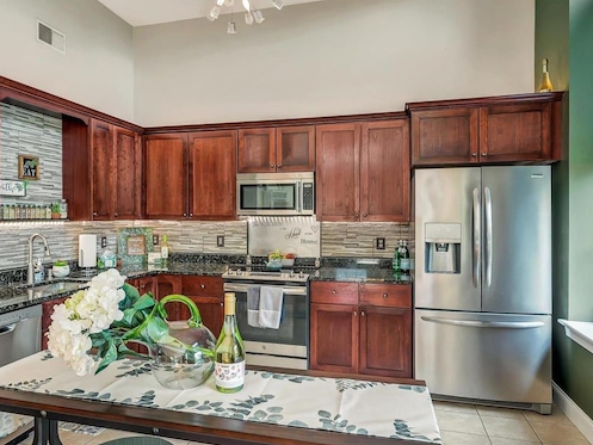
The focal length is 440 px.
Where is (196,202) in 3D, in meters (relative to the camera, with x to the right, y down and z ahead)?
(-1.02, -0.21, 4.35)

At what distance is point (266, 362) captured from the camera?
12.7ft

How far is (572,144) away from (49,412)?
3493mm

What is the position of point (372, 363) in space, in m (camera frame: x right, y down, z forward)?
(0.63, 1.17, 3.69)

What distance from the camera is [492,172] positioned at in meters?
3.42

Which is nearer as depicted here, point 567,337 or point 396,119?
point 567,337

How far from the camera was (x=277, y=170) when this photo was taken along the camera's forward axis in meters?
4.18

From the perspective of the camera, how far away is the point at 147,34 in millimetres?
4848

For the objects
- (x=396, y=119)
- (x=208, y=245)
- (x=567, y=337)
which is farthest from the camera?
(x=208, y=245)

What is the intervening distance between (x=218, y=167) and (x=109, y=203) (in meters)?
1.10

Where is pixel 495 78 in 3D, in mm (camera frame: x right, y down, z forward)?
(1807, -1317, 4134)

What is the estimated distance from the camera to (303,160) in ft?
13.6

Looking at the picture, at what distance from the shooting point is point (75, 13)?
12.9ft

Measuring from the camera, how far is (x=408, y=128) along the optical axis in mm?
3942

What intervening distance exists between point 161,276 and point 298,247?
4.55 feet

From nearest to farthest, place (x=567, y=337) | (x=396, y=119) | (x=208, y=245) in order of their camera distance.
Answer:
(x=567, y=337)
(x=396, y=119)
(x=208, y=245)

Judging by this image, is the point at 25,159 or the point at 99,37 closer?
the point at 25,159

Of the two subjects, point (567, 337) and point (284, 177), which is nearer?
point (567, 337)

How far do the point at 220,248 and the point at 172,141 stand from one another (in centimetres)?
123

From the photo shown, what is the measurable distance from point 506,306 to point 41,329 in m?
3.33

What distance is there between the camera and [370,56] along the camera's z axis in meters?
4.35

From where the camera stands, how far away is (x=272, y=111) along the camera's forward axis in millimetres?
4556

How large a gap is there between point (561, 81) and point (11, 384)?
12.8ft
